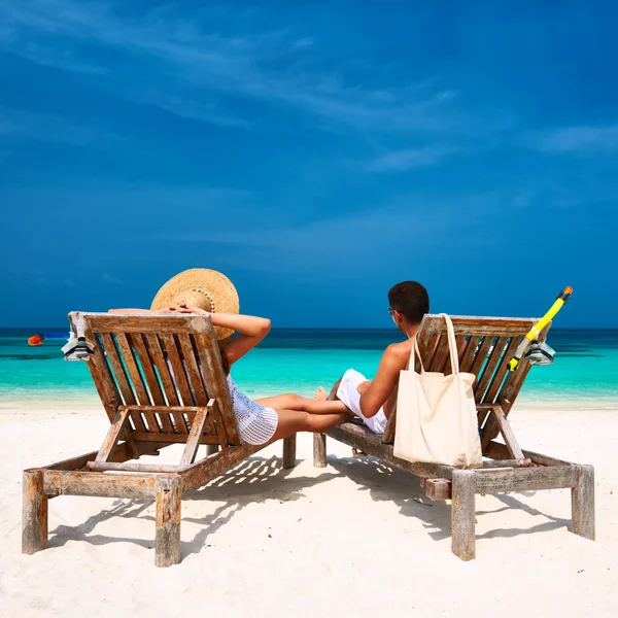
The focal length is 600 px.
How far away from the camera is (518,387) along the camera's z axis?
13.2 ft

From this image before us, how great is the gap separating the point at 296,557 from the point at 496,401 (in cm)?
176

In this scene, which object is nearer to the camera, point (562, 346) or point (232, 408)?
point (232, 408)

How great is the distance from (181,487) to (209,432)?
0.86 metres

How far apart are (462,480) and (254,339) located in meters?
1.47

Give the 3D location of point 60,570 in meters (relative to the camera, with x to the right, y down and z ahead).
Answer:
(-1.26, 1.32, 3.03)

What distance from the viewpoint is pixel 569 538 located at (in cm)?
354

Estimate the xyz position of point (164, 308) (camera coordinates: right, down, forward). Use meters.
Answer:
(-0.92, 0.00, 3.79)

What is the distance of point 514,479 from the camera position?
3359 mm

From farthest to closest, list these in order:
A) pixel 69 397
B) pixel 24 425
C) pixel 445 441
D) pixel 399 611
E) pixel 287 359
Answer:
pixel 287 359
pixel 69 397
pixel 24 425
pixel 445 441
pixel 399 611

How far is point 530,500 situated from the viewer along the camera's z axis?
14.6ft

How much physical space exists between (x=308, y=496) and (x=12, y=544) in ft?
6.54

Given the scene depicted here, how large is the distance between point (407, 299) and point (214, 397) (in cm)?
135

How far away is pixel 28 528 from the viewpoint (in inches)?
128

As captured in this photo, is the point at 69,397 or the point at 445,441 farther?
the point at 69,397

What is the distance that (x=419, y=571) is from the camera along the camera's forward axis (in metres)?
3.06

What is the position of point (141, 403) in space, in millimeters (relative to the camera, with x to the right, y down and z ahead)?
(-1078, 607, 3859)

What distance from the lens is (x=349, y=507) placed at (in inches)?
166

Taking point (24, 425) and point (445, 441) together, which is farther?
point (24, 425)

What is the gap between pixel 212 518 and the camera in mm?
3936

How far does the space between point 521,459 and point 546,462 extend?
0.48 ft

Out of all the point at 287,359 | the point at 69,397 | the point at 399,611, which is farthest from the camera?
the point at 287,359

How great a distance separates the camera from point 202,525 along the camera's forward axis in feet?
12.4
